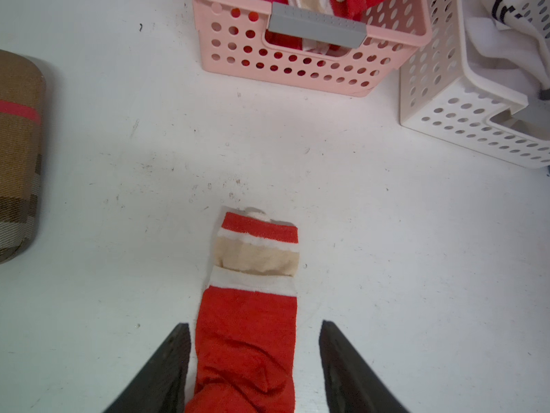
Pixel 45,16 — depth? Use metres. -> 0.211m.
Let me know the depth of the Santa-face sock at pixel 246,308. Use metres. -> 0.192m.
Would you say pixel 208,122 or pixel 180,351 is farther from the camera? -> Pixel 208,122.
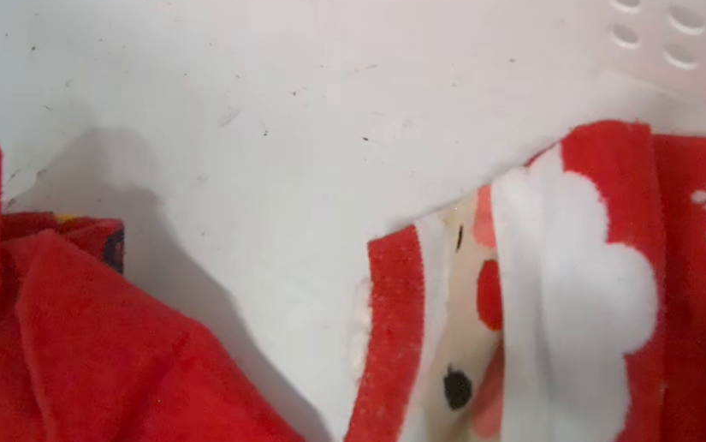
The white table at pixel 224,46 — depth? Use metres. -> 0.224m.
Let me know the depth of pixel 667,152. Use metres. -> 0.142m.
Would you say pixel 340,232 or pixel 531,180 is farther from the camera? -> Pixel 340,232.
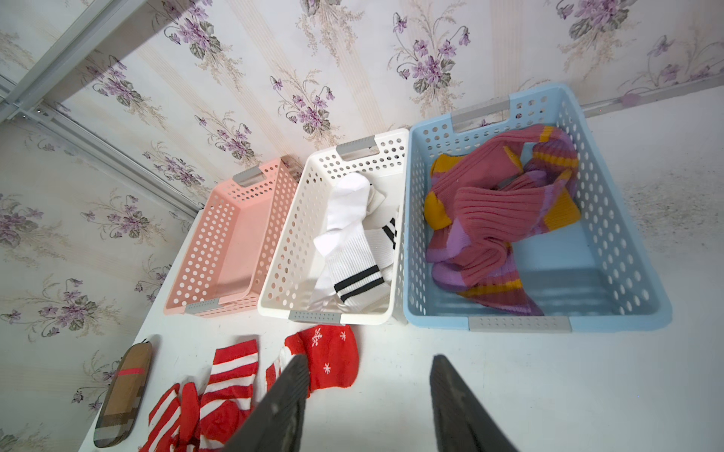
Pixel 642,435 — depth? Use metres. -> 0.219m.
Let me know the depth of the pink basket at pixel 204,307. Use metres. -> 0.420m.
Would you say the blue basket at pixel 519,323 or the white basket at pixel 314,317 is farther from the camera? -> The white basket.
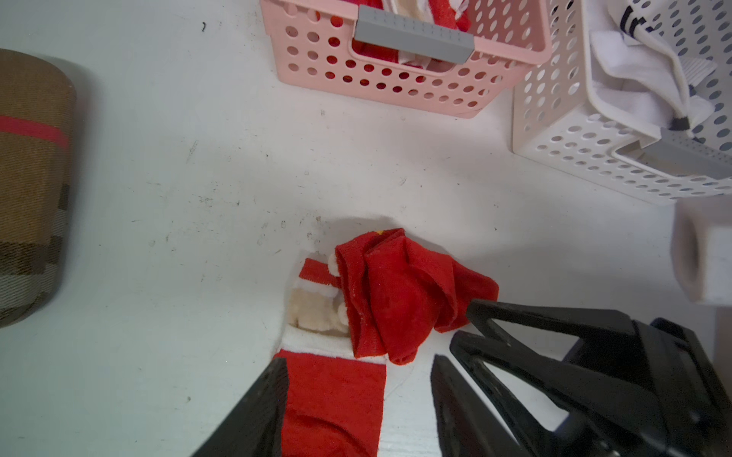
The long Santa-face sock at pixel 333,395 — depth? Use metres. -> 0.175m.
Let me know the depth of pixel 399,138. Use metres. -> 0.240m.
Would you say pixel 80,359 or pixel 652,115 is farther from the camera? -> Pixel 652,115.
